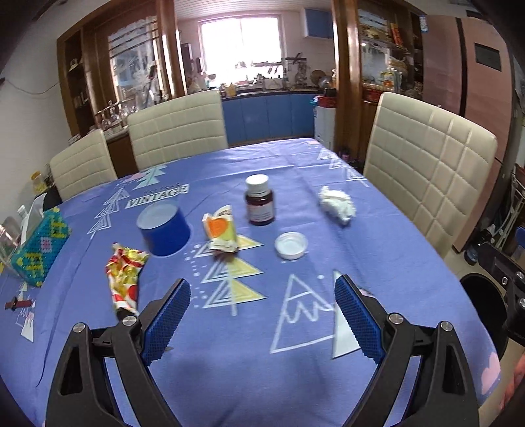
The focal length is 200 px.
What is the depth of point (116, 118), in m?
1.192
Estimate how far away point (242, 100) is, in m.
2.588
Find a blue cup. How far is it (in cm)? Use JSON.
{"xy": [164, 229], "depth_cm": 25.8}
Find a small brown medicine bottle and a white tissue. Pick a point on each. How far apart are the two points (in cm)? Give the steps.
Small brown medicine bottle: pixel (259, 196), depth ≈ 28.3 cm
White tissue: pixel (334, 202), depth ≈ 28.3 cm
Difference in the image plane ≈ 11.0 cm
Depth difference = 28.3 - 28.3 = 0.0 cm
Distance = √(difference in the image plane² + depth difference²) = √(11.0² + 0.0²) = 11.0 cm
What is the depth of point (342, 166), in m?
0.444
